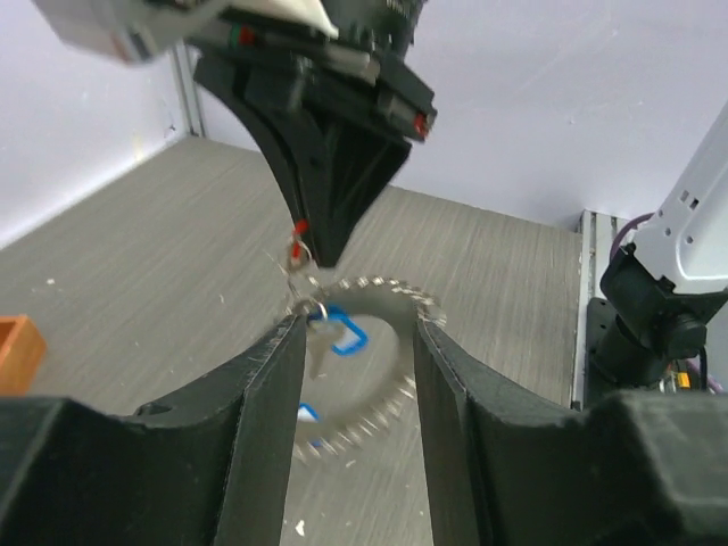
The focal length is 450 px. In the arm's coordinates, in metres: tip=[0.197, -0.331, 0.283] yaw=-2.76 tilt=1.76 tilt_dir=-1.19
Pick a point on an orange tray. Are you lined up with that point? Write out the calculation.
Orange tray: pixel (21, 340)
Spot straight below the gripper: below the picture
Offset right in the picture ≈ -0.318 m
Offset up in the picture ≈ 0.177 m
Picture right, in the arm's axes = (cos(yaw), sin(yaw)) = (cos(-2.76), sin(-2.76)) = (-0.928, -0.372)
Picture up, in the arm's axes = (-sin(yaw), cos(yaw)) = (0.372, -0.928)
Move = offset right × picture right + offset up × picture up = -0.318 × (-0.928, -0.372) + 0.177 × (0.372, -0.928) = (0.361, -0.046) m
New position = tip + move = (0.197, -0.331) + (0.361, -0.046) = (0.558, -0.377) m
Length of the move = √(0.361² + (-0.046)²) = 0.364 m
Lined up (within 0.02 m)? 0.364 ≥ 0.02, so no
